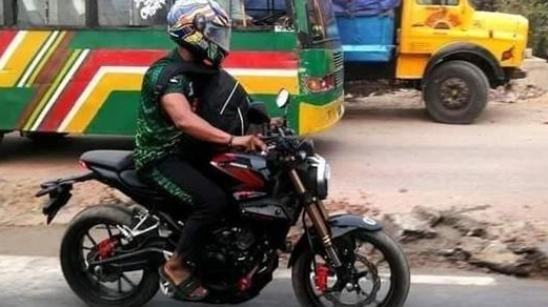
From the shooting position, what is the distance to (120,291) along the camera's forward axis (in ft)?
15.3

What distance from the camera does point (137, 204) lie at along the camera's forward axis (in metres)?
4.72

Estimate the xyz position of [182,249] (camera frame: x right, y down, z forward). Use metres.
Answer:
(-0.46, 0.49, 4.19)

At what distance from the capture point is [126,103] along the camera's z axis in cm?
874

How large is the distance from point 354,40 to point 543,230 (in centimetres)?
706

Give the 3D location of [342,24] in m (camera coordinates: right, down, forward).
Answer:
(1.03, -1.95, 12.40)

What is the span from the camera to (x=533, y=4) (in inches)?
835

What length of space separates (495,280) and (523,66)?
1121 centimetres

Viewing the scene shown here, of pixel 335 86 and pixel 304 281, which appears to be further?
pixel 335 86

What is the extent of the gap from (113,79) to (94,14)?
28.1 inches

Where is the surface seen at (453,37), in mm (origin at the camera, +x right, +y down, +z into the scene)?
(2694, -1741, 12233)

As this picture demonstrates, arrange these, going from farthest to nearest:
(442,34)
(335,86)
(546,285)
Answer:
(442,34)
(335,86)
(546,285)

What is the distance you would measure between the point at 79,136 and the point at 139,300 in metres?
6.92

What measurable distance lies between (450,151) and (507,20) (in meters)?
3.45

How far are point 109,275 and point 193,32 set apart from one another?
1.52 m

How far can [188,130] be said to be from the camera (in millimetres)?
3987

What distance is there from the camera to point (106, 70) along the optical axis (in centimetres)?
872

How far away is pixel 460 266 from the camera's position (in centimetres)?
536

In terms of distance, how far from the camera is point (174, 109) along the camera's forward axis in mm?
3997

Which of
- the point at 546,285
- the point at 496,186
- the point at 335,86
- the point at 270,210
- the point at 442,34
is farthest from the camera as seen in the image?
the point at 442,34

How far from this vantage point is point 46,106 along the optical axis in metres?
8.93

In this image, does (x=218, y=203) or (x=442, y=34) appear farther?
(x=442, y=34)

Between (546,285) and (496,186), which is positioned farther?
(496,186)
